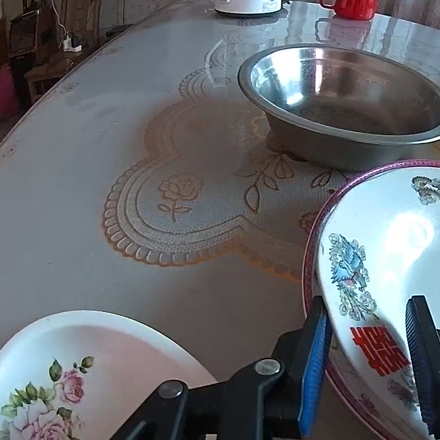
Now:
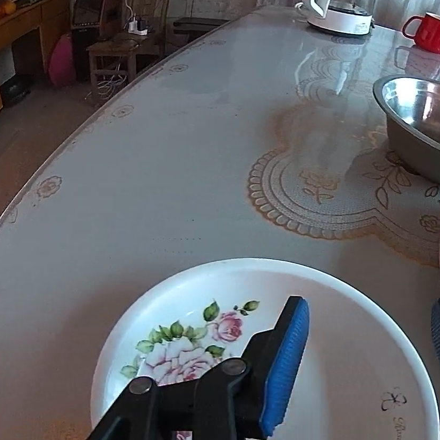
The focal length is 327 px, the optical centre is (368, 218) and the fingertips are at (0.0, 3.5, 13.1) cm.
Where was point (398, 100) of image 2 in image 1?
[278, 76]
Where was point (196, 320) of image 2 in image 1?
[44, 381]
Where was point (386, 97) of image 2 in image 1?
[255, 77]
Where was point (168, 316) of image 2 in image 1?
[18, 380]
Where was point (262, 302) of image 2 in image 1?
[96, 357]
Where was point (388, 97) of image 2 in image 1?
[261, 77]
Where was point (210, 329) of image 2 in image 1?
[58, 389]
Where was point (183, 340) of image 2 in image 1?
[39, 402]
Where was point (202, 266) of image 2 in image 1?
[30, 326]
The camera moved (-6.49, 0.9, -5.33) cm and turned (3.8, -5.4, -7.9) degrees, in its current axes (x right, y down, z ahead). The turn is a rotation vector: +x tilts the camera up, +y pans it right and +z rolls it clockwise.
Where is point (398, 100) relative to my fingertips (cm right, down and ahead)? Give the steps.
Same point in image 1: (278, 76)
Lens distortion: too large to triangulate
Depth: about 31.5 cm
Right of the camera: about 3.0 cm
Down from the camera: about -11.9 cm
From the fingertips = (right, down, depth) - fingertips = (3.0, -11.9, 31.5) - (0.0, 3.5, 13.1) = (3.0, -15.4, 18.4) cm
Between the fingers? no
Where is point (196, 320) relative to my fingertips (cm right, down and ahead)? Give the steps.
Same point in image 1: (44, 381)
Lens distortion: too large to triangulate
Depth: about 14.0 cm
Right of the camera: about -8.5 cm
Down from the camera: about 5.1 cm
From the fingertips = (right, down, depth) - fingertips = (-8.5, 5.1, 14.0) - (0.0, 3.5, 13.1) = (-8.5, 1.6, 0.9) cm
Between the fingers? no
